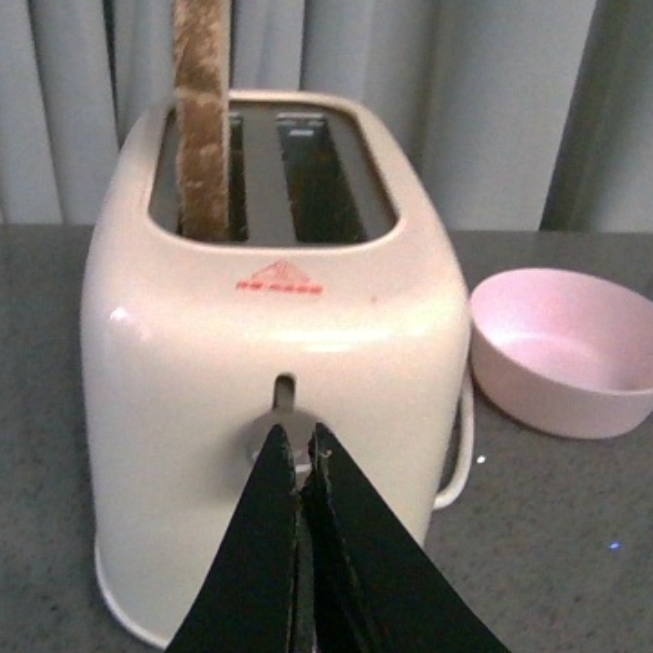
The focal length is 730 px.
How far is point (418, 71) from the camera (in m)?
0.564
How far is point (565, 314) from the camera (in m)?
0.455
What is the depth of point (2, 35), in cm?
49.7
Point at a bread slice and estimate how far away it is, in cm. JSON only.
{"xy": [204, 100], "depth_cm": 25.5}
